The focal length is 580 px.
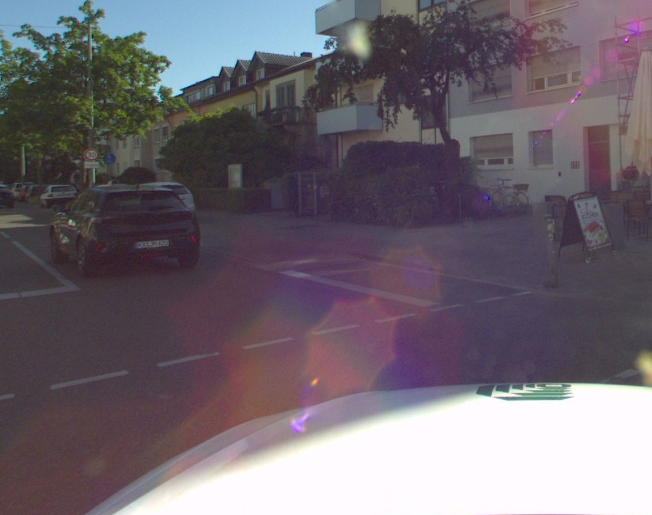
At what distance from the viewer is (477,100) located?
23.3 metres

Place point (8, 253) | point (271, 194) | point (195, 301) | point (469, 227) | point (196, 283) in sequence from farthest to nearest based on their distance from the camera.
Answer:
point (271, 194) > point (8, 253) > point (469, 227) > point (196, 283) > point (195, 301)

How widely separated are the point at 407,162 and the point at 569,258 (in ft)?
33.4

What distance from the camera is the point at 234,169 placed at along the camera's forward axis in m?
29.1

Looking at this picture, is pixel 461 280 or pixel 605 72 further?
pixel 605 72

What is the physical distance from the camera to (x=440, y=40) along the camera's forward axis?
15861 millimetres

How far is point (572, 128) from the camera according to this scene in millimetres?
18565

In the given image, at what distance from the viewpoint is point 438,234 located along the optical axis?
1409cm

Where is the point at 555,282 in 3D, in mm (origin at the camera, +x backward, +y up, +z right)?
(-8011, -428, 3265)

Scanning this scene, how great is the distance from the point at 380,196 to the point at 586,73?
8494 millimetres

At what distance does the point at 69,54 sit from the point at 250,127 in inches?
417

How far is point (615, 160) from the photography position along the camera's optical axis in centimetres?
1739

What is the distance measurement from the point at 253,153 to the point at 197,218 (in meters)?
20.9

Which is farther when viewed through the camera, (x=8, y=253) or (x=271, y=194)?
(x=271, y=194)

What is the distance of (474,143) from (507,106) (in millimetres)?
2659

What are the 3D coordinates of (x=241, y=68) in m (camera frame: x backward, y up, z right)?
(-46.85, 14.22, -6.05)

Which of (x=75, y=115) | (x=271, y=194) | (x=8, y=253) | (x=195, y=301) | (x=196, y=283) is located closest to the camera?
(x=195, y=301)

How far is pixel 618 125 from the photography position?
674 inches

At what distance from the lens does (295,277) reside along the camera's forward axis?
10345 mm

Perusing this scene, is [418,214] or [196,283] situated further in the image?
[418,214]

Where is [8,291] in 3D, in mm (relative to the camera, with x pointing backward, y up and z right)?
(-10813, -369, -4416)

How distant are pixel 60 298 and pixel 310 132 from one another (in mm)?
27584

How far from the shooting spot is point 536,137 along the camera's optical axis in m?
20.4
